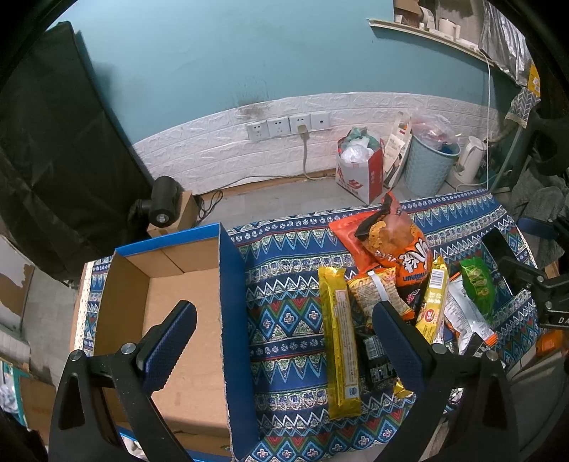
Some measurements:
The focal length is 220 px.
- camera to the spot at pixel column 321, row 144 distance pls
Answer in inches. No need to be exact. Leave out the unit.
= 34
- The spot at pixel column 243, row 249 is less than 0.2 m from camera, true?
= no
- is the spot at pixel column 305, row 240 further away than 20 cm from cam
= yes
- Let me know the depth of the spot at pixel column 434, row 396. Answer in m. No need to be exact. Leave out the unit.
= 0.04
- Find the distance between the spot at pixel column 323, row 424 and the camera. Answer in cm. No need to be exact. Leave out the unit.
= 21
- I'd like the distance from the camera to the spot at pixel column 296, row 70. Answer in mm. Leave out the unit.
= 601
